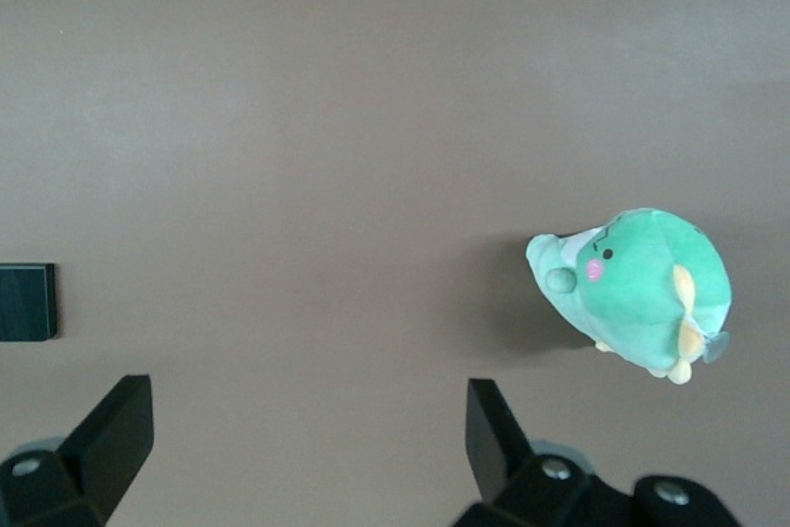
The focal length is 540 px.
Operator: Could you work out how far sideways the hand has to go to line up with the green plush toy?
Robot: 22.5 cm right
Operator: if the hand moves 8.9 cm straight ahead, does it still fall short of the green plush toy
Robot: Yes
